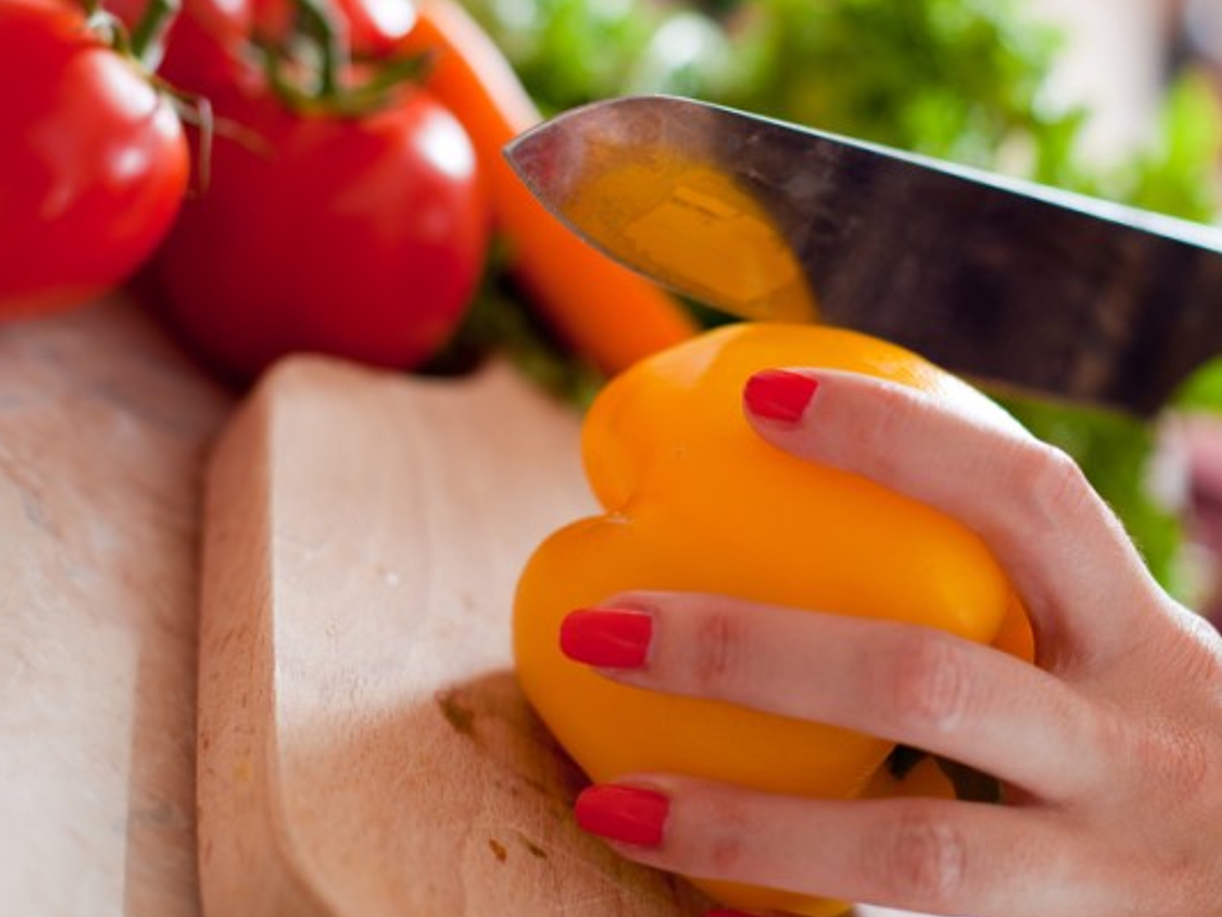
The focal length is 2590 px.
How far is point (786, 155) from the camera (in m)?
0.460
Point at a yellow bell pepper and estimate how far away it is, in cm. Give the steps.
Pixel: (740, 550)
Edges: (699, 885), (809, 329)
Size in pixels = √((809 - 699)² + (885 - 329)²) = 567 px
Real size ≈ 9.1 cm
Distance = focal length · real size / size in pixels = 2590 · 9.1 / 567 = 41.6 cm
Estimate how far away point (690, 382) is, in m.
0.431
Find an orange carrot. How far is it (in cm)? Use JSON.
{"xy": [522, 219], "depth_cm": 59.2}
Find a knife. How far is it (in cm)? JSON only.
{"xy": [947, 253], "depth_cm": 50.9}
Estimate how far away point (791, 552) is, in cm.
40.7
